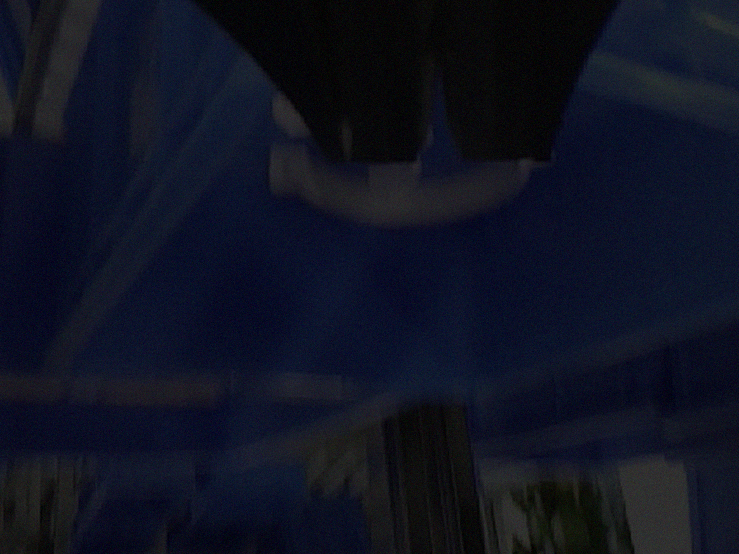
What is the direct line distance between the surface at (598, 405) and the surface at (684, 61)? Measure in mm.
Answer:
613 mm.
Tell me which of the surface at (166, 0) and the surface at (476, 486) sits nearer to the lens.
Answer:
The surface at (166, 0).
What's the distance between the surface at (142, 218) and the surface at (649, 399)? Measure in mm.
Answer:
563 mm.
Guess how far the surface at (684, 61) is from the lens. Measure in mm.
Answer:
246 mm.
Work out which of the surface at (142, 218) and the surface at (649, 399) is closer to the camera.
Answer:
The surface at (142, 218).
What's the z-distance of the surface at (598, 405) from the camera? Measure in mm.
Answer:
815 mm.
